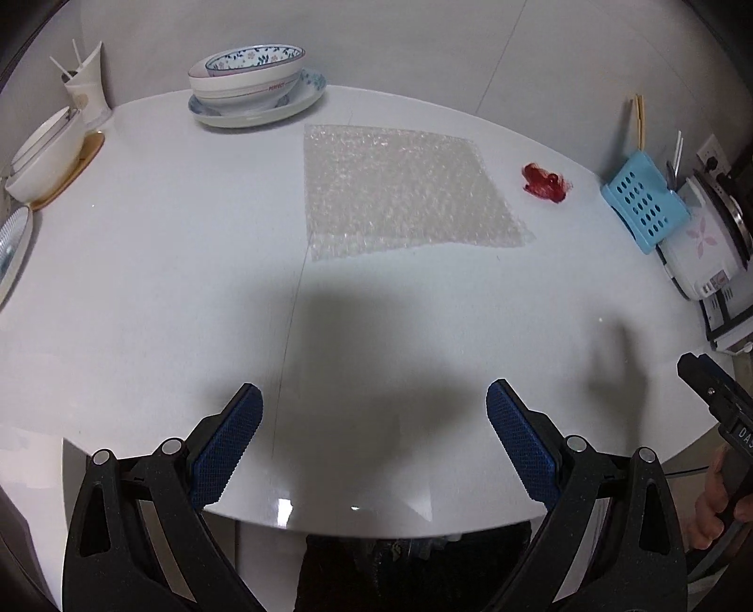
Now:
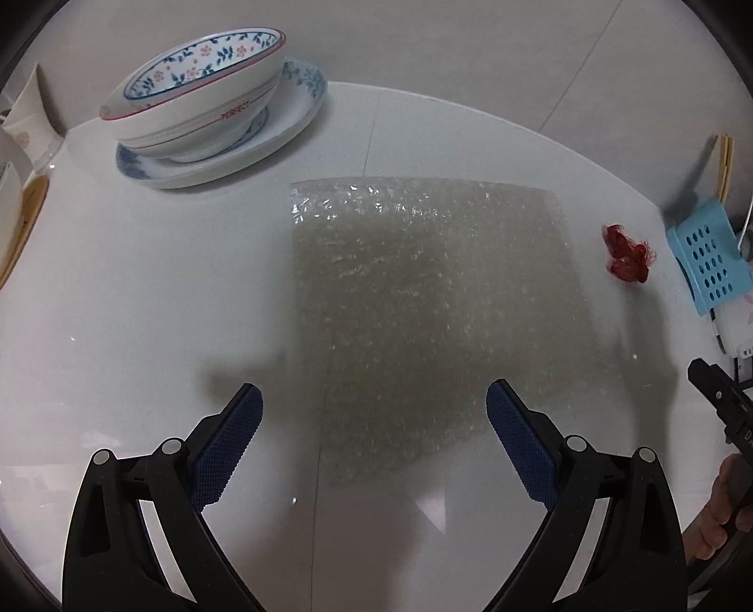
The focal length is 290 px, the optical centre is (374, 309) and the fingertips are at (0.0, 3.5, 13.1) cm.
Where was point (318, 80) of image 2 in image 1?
[321, 80]
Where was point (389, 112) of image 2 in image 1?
[365, 101]
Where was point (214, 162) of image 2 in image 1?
[258, 113]
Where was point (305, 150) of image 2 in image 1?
[311, 118]
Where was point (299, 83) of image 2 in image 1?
[308, 83]
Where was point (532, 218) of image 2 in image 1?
[460, 154]
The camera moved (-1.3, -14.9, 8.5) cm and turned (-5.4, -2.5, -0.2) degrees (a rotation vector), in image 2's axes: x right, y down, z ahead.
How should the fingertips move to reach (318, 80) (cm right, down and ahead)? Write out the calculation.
Same point in image 1: (321, 80)
Lens distortion: too large to triangulate
Estimated depth ≈ 19.4 cm
Right of the camera ≈ -4.9 cm
Down from the camera ≈ -20.3 cm
From the fingertips = (right, down, depth) - fingertips = (-4.9, -20.3, 19.4) - (0.0, 3.5, 13.1) = (-4.9, -23.8, 6.3) cm
Between the fingers? no
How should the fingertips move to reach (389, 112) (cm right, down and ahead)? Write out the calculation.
Same point in image 1: (365, 101)
Lens distortion: too large to triangulate
Estimated depth ≈ 23.3 cm
Right of the camera ≈ 1.5 cm
Down from the camera ≈ -19.1 cm
From the fingertips = (right, down, depth) - fingertips = (1.5, -19.1, 23.3) - (0.0, 3.5, 13.1) = (1.5, -22.6, 10.2) cm
Between the fingers? no
